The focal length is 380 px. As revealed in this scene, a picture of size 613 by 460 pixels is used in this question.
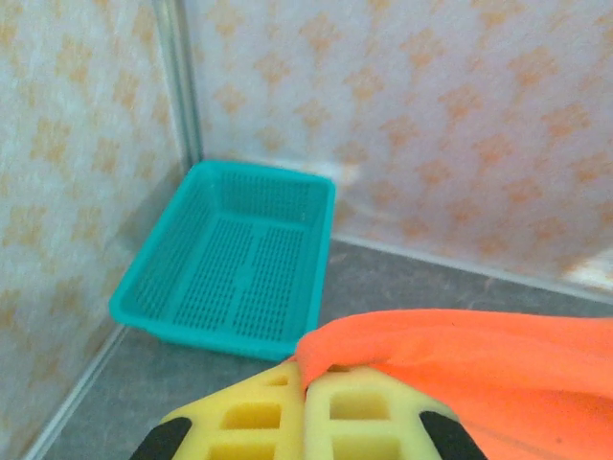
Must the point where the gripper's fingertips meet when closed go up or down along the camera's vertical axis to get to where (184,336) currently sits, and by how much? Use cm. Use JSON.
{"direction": "down", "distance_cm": 9.0}

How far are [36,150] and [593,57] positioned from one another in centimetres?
65.5

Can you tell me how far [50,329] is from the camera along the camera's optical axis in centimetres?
47.1

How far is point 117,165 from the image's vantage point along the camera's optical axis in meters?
0.525

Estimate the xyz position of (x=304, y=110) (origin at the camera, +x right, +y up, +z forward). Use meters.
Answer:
(0.004, 0.195, 0.610)

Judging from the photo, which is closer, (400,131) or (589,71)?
(589,71)

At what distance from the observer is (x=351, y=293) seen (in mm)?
636

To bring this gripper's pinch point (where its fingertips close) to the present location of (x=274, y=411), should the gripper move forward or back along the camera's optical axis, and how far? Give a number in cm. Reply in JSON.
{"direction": "back", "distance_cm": 2.3}

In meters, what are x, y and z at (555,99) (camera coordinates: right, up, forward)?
(0.342, 0.178, 0.503)

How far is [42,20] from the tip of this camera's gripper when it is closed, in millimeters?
439

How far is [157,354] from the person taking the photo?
0.536m

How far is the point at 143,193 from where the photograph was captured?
60.4 centimetres

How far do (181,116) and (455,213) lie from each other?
1.661 ft

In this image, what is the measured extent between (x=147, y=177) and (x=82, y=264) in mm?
175

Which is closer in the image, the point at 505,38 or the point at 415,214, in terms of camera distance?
the point at 505,38

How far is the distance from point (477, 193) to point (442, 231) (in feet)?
0.329

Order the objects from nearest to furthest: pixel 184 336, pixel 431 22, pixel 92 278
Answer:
pixel 184 336 → pixel 431 22 → pixel 92 278

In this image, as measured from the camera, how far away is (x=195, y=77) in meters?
0.619

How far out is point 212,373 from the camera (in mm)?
523

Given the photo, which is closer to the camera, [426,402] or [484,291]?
[426,402]

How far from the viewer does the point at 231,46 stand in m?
0.569

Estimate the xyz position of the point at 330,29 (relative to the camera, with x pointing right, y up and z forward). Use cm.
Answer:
(4.0, 27.8, 51.7)

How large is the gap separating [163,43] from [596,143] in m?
0.640

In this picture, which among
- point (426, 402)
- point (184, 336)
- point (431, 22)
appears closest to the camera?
point (426, 402)

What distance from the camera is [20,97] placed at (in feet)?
1.176

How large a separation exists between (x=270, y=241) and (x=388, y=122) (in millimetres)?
294

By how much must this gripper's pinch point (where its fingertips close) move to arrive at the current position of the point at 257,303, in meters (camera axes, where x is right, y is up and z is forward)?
(-0.073, -0.081, 0.512)
